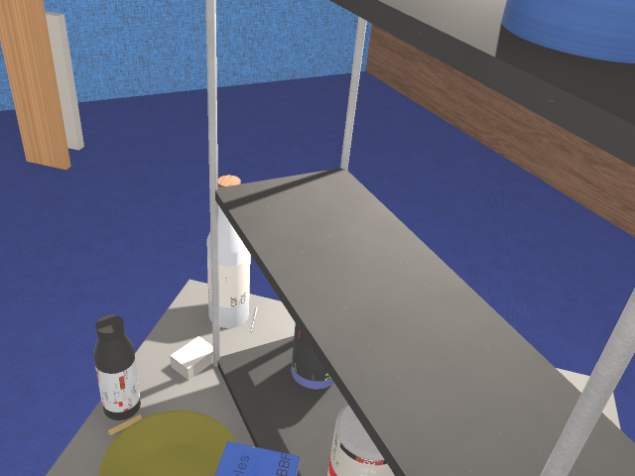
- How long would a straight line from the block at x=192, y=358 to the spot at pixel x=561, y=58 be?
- 64.7 centimetres
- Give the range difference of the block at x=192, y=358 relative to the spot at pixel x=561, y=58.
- 53.9 centimetres
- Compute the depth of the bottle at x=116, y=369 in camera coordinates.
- 67.5 centimetres
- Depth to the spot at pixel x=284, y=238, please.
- 58.6 centimetres
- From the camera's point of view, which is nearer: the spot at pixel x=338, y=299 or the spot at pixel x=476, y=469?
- the spot at pixel x=476, y=469
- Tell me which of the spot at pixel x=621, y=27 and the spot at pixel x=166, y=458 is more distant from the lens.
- the spot at pixel x=166, y=458
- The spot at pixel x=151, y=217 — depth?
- 270.4 centimetres
